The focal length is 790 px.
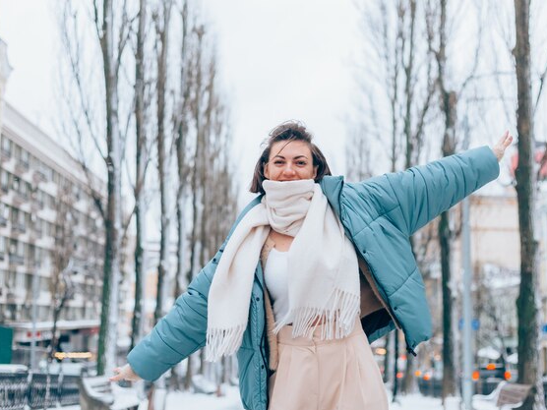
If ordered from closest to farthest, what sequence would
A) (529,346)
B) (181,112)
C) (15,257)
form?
(529,346)
(181,112)
(15,257)

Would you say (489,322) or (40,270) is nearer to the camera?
(40,270)

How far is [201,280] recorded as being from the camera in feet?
10.8

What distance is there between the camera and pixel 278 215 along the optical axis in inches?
122

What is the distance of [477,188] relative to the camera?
128 inches

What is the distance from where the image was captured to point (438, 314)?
2544 inches

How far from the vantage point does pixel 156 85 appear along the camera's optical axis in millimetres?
19874

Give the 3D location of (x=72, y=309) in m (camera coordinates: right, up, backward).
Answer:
(-16.18, -8.39, -63.59)

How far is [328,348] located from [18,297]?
38469mm

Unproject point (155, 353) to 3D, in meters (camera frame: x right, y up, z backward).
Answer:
(-0.49, -0.62, -3.28)

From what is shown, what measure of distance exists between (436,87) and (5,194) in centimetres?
1249

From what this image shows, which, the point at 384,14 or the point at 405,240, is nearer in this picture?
the point at 405,240

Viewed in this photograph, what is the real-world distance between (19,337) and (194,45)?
26.4m

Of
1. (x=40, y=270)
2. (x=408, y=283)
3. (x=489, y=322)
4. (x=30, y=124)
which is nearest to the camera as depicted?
(x=408, y=283)

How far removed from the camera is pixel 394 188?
10.4 ft

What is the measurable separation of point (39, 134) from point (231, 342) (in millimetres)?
26626

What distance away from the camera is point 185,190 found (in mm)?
23386

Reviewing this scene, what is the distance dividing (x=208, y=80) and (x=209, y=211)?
542 centimetres

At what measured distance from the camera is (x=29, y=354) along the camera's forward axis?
3281 cm

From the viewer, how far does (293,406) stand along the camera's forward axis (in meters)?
2.89

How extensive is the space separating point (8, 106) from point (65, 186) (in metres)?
24.9

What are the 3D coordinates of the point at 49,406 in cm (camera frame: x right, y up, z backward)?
(-439, -396, -1553)

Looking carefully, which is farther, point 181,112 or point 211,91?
point 211,91
